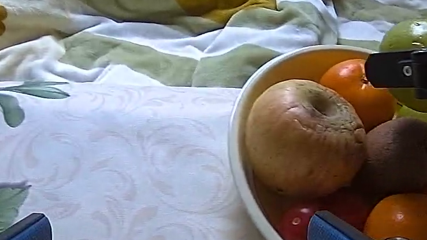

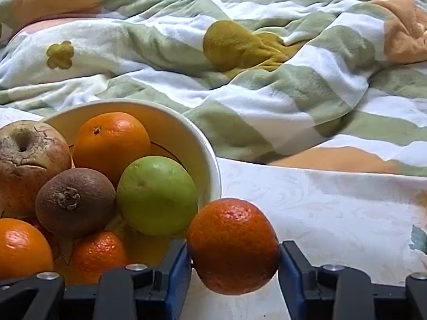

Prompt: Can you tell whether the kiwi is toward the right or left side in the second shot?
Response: left

